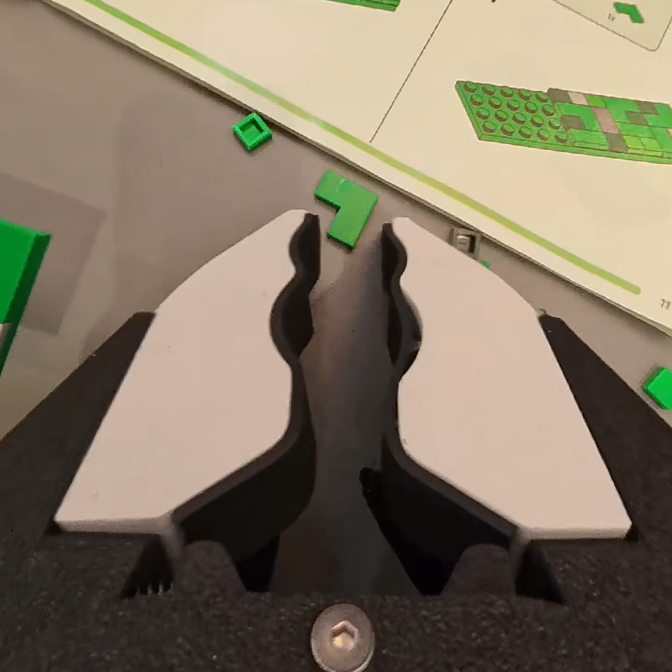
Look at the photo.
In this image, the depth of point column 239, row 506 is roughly 7 centimeters.
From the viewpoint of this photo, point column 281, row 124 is 14 centimeters away.
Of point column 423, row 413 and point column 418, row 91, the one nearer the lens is point column 423, row 413.
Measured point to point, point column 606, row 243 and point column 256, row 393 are 11 centimeters apart.
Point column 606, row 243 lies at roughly 14 centimeters from the camera.
